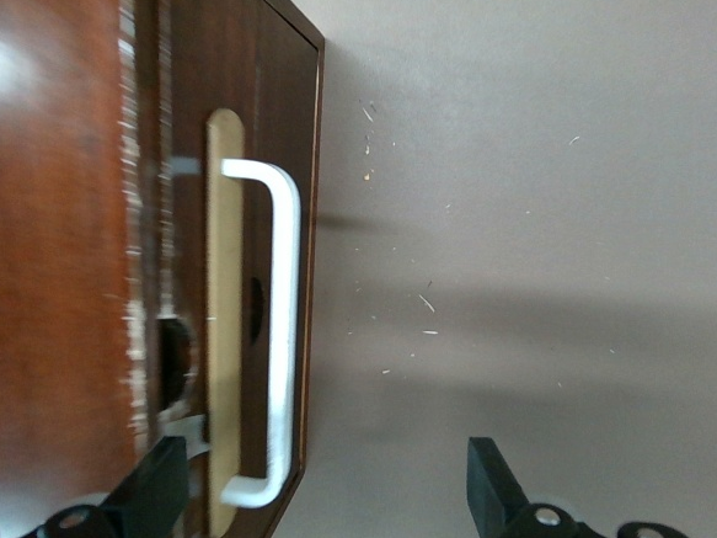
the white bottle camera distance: Not visible
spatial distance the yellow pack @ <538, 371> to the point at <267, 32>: Not in frame
the point at <209, 149> vs the point at <79, 83> closest: The point at <79, 83>
viewer distance to the point at <551, 160>: 32 centimetres
depth at the handle: 21 centimetres
